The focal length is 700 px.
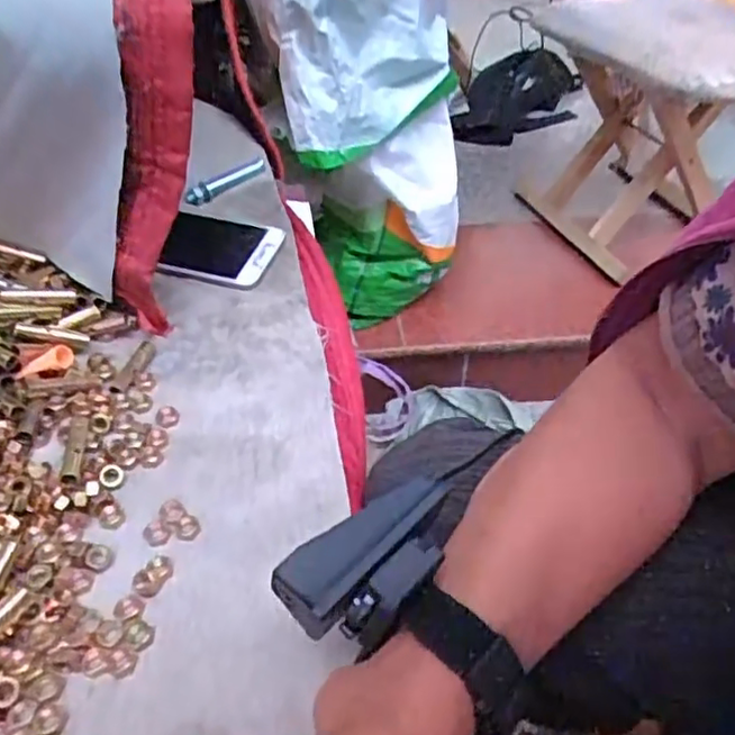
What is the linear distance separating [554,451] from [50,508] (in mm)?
260

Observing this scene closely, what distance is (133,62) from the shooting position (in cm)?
37.2

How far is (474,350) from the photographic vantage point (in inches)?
36.12

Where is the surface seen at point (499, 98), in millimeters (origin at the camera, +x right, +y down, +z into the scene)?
(248, -505, 1288)

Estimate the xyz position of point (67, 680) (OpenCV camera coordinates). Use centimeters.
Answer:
(-13.3, 13.9, 31.9)

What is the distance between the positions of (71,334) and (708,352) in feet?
1.23

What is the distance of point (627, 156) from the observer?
3.552 feet

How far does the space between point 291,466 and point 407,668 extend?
16.1 centimetres

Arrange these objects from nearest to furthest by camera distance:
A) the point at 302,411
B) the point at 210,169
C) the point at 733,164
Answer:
the point at 302,411, the point at 210,169, the point at 733,164

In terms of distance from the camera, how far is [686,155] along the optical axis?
99.0 centimetres

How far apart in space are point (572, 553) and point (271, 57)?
579 millimetres

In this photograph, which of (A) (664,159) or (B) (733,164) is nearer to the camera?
(A) (664,159)

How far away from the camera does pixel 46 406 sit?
1.373 feet

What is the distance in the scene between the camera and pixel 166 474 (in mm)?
396

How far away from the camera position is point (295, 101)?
695 mm

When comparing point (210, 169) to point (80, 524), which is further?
point (210, 169)

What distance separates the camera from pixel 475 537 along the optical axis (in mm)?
290

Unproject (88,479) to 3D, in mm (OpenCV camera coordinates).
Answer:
(-151, 60, 385)

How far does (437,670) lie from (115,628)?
16.7 centimetres

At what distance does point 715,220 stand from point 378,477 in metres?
0.21

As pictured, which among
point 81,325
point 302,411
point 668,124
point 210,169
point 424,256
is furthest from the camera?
point 668,124

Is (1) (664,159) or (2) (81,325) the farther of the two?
(1) (664,159)

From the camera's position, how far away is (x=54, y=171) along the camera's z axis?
433mm
